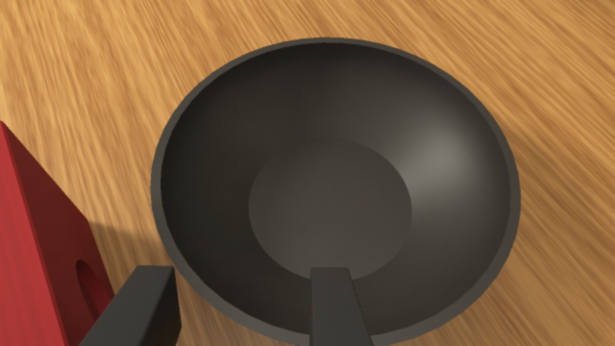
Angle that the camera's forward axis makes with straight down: 33°
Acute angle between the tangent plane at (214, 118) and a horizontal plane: 54°
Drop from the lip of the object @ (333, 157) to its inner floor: 0.024 meters
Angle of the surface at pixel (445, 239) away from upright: 49°
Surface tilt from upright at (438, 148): 48°
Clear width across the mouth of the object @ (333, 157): 0.095 meters
